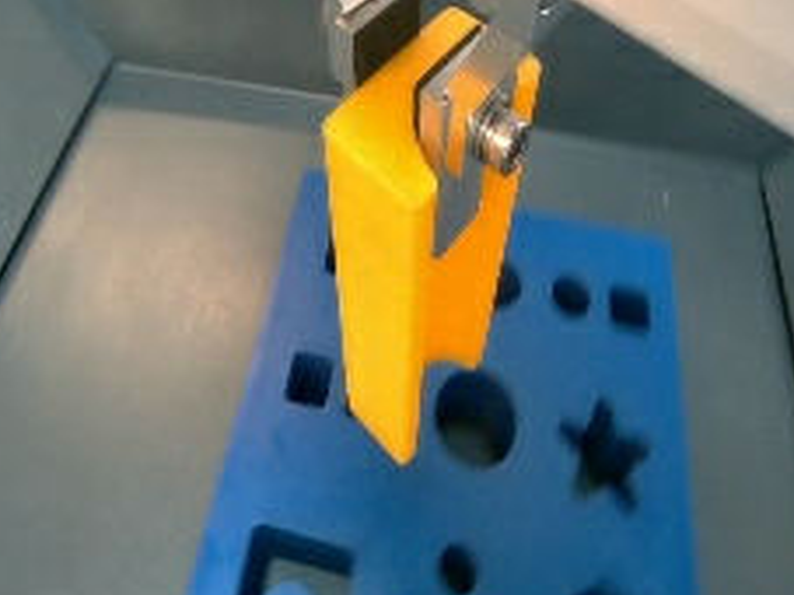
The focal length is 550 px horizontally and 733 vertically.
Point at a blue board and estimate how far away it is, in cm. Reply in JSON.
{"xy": [526, 579], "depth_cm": 24.9}
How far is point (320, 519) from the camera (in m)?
0.26
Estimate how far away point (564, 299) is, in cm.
32.8
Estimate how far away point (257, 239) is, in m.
0.39
